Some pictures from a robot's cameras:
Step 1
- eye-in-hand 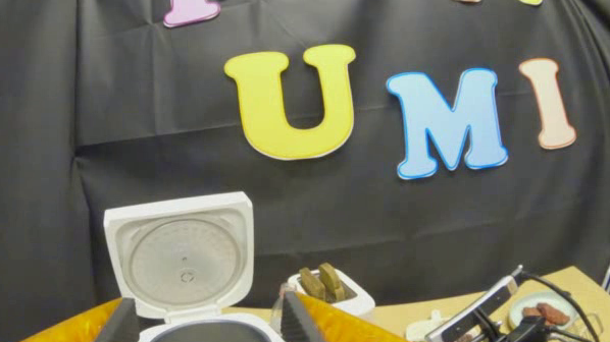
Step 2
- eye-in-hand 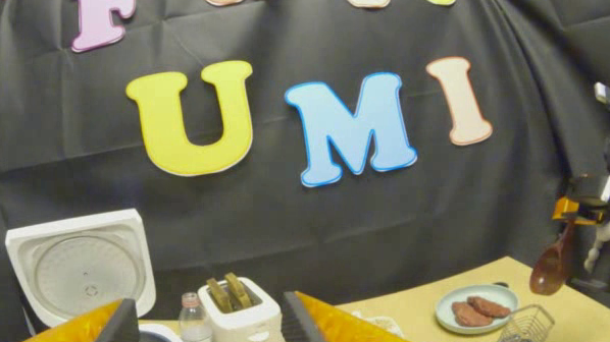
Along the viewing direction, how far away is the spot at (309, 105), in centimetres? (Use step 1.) 88 cm
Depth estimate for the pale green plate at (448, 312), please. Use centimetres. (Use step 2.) 69 cm
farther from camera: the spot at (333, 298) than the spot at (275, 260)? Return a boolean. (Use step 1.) false
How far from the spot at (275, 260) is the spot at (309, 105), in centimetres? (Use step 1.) 50 cm
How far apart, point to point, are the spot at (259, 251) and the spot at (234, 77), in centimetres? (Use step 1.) 56 cm
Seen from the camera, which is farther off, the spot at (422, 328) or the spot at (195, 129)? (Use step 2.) the spot at (195, 129)
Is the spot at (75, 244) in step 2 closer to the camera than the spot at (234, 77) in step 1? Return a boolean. true
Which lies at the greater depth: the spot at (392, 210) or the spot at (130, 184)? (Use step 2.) the spot at (392, 210)
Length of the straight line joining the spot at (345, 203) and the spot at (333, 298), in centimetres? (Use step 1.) 33 cm
